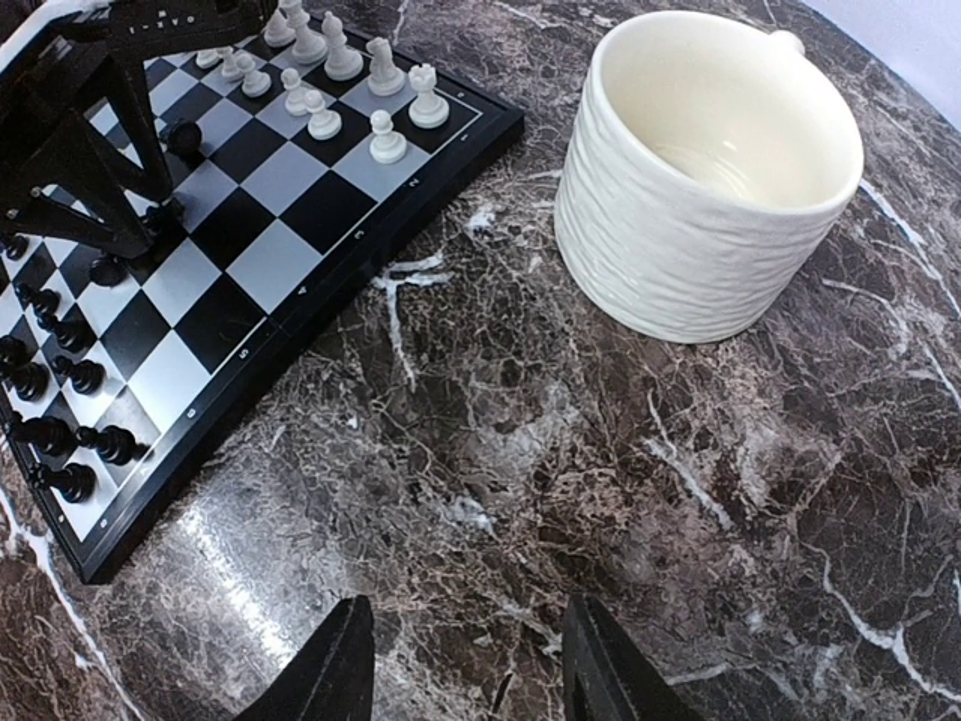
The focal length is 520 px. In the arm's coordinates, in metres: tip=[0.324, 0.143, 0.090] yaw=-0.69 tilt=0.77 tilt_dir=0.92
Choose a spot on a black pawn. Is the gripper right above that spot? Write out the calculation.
Black pawn: pixel (84, 374)
Where the gripper would land: (480, 582)
Error right in the picture ≈ -0.169 m
Error up in the picture ≈ 0.072 m
Picture right, in the arm's axes = (cos(yaw), sin(yaw)) = (cos(-0.69), sin(-0.69)) = (0.771, -0.637)
Picture up, in the arm's axes = (-sin(yaw), cos(yaw)) = (0.637, 0.771)
Move = error right × picture right + error up × picture up = -0.169 × (0.771, -0.637) + 0.072 × (0.637, 0.771) = (-0.084, 0.163) m
Target = tip + move = (0.324, 0.143) + (-0.084, 0.163) = (0.240, 0.306) m
Length of the move = √((-0.084)² + 0.163²) = 0.183 m
Lined up (within 0.02 m)? 0.183 ≥ 0.02, so no
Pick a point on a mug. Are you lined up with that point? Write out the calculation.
Mug: pixel (715, 161)
Where the gripper would land: (480, 582)
Error right in the picture ≈ 0.100 m
Error up in the picture ≈ 0.155 m
Picture right, in the arm's axes = (cos(yaw), sin(yaw)) = (cos(-0.69), sin(-0.69)) = (0.771, -0.637)
Picture up, in the arm's axes = (-sin(yaw), cos(yaw)) = (0.637, 0.771)
Move = error right × picture right + error up × picture up = 0.100 × (0.771, -0.637) + 0.155 × (0.637, 0.771) = (0.176, 0.056) m
Target = tip + move = (0.324, 0.143) + (0.176, 0.056) = (0.500, 0.199) m
Length of the move = √(0.176² + 0.056²) = 0.185 m
Lined up (within 0.02 m)? 0.185 ≥ 0.02, so no
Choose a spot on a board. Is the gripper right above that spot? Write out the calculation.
Board: pixel (295, 218)
Where the gripper would land: (480, 582)
Error right in the picture ≈ -0.075 m
Error up in the picture ≈ 0.140 m
Picture right, in the arm's axes = (cos(yaw), sin(yaw)) = (cos(-0.69), sin(-0.69)) = (0.771, -0.637)
Picture up, in the arm's axes = (-sin(yaw), cos(yaw)) = (0.637, 0.771)
Move = error right × picture right + error up × picture up = -0.075 × (0.771, -0.637) + 0.140 × (0.637, 0.771) = (0.031, 0.156) m
Target = tip + move = (0.324, 0.143) + (0.031, 0.156) = (0.355, 0.299) m
Length of the move = √(0.031² + 0.156²) = 0.159 m
Lined up (within 0.02 m)? 0.159 ≥ 0.02, so no
